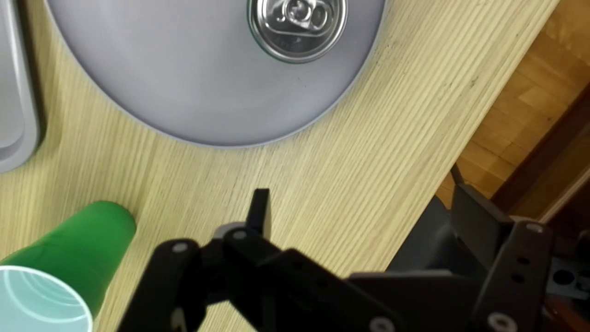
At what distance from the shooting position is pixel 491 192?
3.776 ft

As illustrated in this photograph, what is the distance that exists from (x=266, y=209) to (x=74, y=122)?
271 mm

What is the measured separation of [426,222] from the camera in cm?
66.6

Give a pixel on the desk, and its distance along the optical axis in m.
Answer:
(322, 193), 0.346 m

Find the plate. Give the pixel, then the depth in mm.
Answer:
(193,92), 300 mm

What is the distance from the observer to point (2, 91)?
29.9 cm

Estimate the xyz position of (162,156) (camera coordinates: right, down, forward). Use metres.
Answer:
(-0.132, -0.006, 0.328)

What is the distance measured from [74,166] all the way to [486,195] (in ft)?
3.946

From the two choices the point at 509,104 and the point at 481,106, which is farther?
the point at 509,104

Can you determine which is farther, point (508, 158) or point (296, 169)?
point (508, 158)

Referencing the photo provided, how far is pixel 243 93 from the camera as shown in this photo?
301 mm

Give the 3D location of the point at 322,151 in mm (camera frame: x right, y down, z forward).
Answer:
(24, -11, 327)

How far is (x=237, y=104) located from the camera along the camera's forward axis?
30.5 centimetres

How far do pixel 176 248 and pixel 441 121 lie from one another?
0.919 feet

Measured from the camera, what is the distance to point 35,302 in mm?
293

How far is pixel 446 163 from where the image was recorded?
1.092 ft

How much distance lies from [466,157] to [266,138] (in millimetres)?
980

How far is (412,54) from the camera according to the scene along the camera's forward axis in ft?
0.957

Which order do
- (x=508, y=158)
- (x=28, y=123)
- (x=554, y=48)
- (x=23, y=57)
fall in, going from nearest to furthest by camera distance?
(x=23, y=57), (x=28, y=123), (x=554, y=48), (x=508, y=158)
